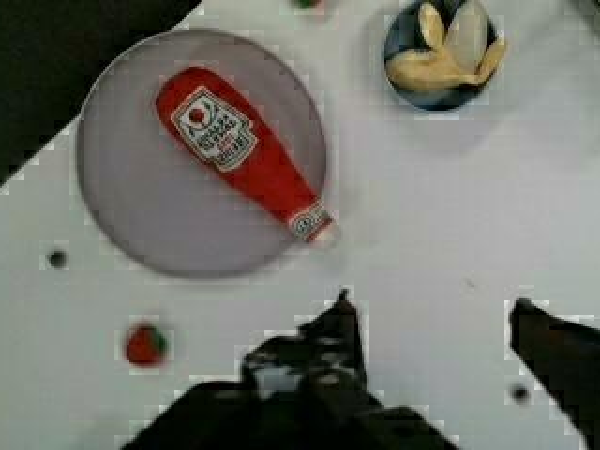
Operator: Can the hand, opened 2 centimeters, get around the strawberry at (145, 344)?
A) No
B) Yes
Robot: A
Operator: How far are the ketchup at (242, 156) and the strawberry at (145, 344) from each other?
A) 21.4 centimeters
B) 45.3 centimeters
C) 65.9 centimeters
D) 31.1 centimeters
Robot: A
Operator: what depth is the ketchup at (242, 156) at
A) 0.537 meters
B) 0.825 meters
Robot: A
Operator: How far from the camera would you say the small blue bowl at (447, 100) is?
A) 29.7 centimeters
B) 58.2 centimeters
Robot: B
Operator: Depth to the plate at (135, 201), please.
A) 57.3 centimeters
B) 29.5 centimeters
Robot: A
